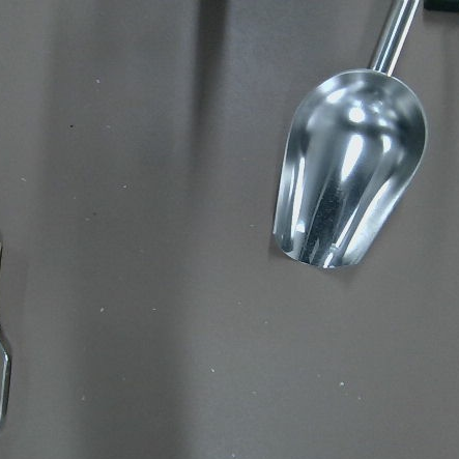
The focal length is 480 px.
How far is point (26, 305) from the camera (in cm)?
39.8
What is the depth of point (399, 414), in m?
0.377
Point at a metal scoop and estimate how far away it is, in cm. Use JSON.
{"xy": [355, 144], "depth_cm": 35.9}
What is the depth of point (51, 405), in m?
0.394
